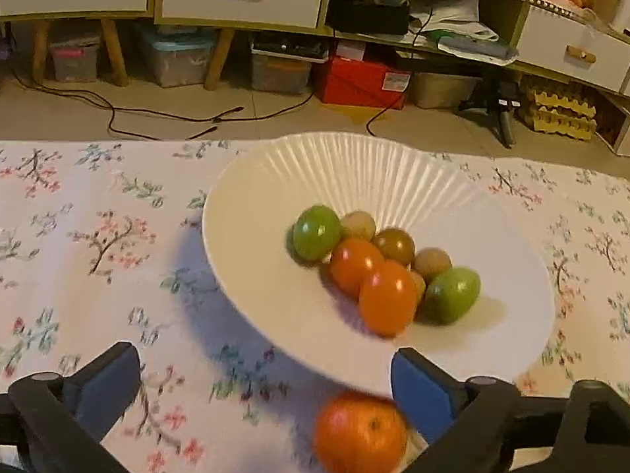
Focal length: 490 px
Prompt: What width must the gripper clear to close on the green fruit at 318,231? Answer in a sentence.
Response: Width-wise, the green fruit at 318,231 comes in at 3.3cm.

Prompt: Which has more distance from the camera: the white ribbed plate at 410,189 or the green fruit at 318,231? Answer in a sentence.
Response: Between the green fruit at 318,231 and the white ribbed plate at 410,189, the object deeper in the scene is the white ribbed plate.

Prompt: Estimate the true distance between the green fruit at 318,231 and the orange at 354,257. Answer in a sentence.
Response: The actual distance between the green fruit at 318,231 and the orange at 354,257 is close to 2.6cm.

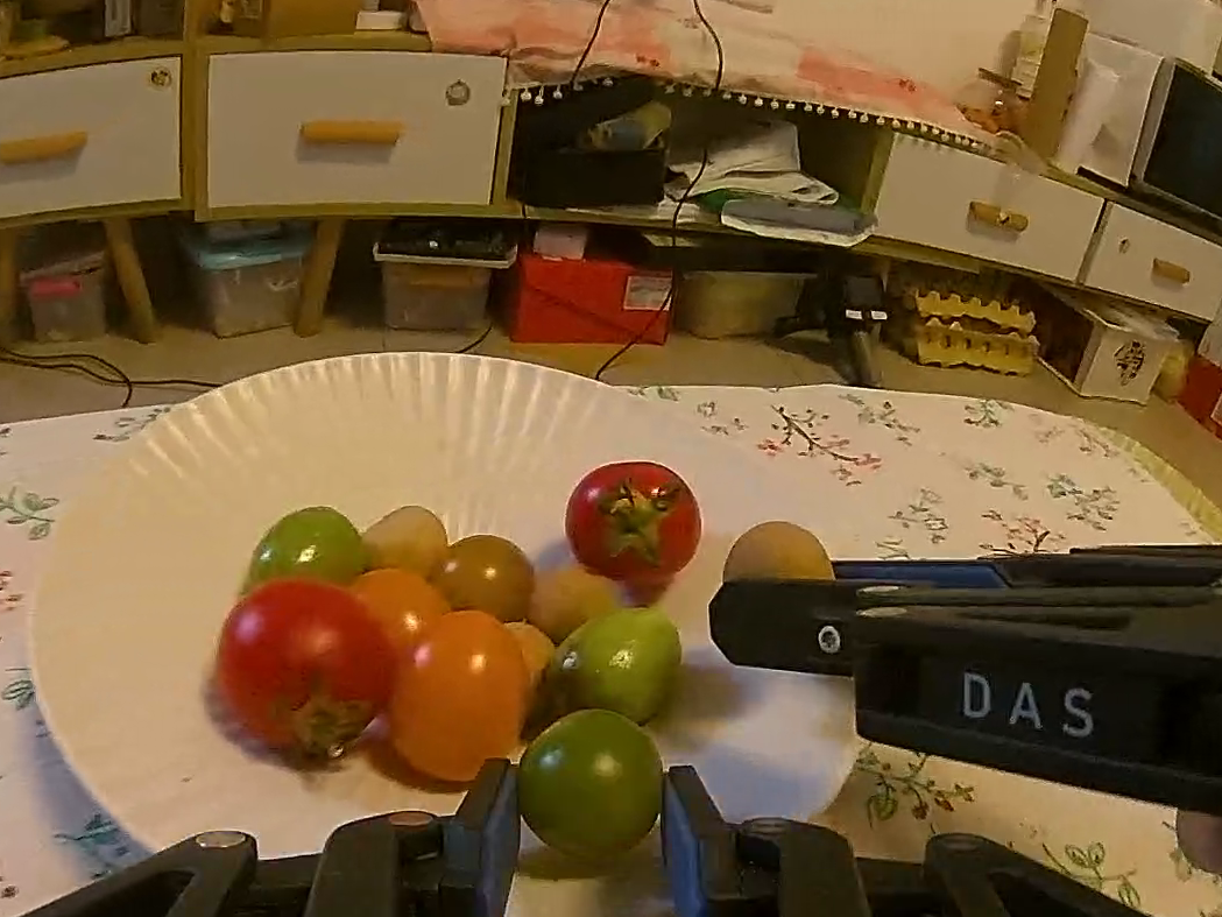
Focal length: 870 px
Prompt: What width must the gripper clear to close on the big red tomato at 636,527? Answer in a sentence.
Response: Width-wise, the big red tomato at 636,527 comes in at 3.6cm.

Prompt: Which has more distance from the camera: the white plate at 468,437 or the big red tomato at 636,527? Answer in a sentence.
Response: Between the big red tomato at 636,527 and the white plate at 468,437, the object deeper in the scene is the white plate.

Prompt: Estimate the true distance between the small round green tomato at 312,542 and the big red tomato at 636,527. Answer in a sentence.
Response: The actual distance between the small round green tomato at 312,542 and the big red tomato at 636,527 is close to 8.4cm.

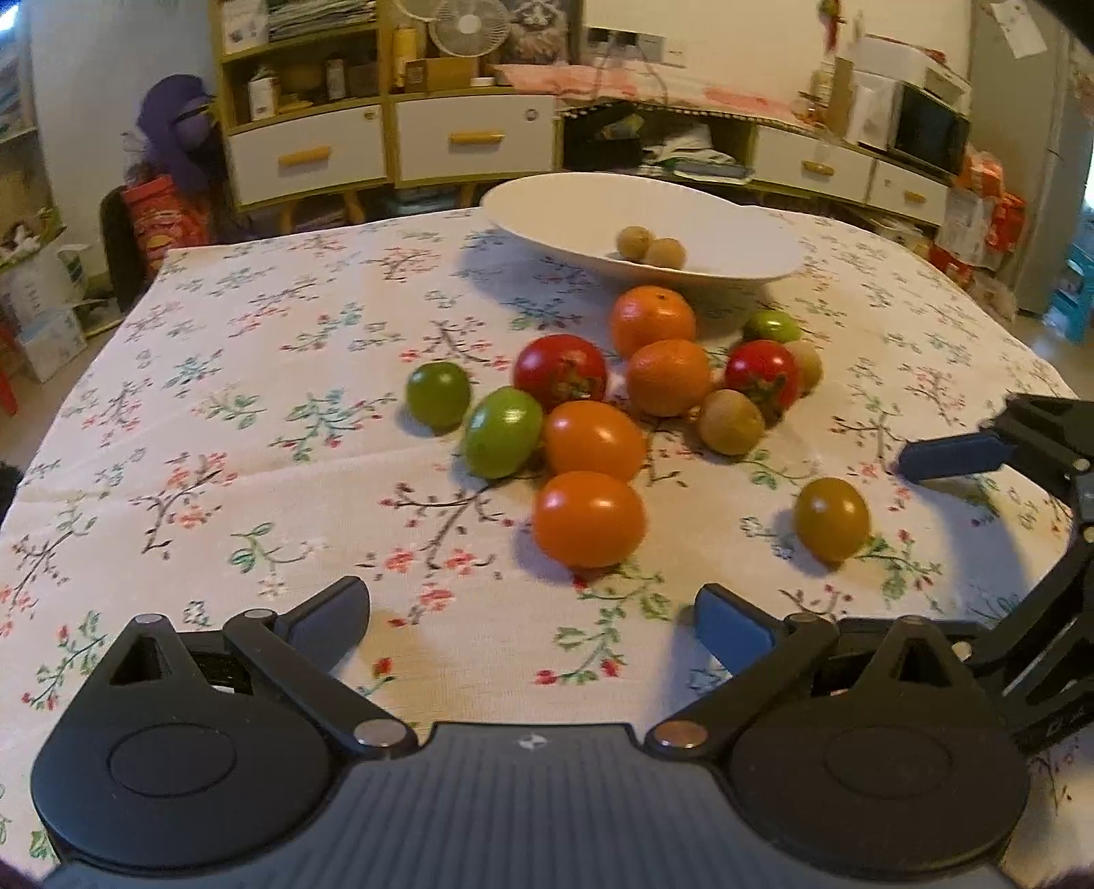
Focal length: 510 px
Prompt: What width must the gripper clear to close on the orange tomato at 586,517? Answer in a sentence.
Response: Width-wise, the orange tomato at 586,517 comes in at 3.5cm.

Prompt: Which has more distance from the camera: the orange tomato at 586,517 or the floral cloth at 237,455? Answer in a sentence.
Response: Between the floral cloth at 237,455 and the orange tomato at 586,517, the object deeper in the scene is the floral cloth.

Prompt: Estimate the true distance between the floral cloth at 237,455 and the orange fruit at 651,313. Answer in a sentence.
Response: The actual distance between the floral cloth at 237,455 and the orange fruit at 651,313 is close to 19.5cm.

